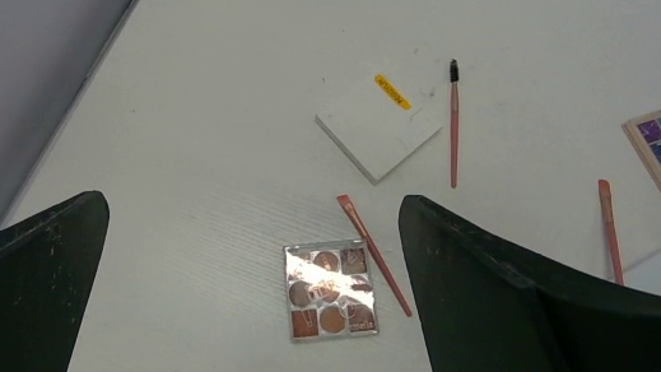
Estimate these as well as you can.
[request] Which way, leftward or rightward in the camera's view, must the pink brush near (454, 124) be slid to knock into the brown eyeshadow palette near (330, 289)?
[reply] leftward
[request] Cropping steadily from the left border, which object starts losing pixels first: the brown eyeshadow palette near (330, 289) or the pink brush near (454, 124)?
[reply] the brown eyeshadow palette
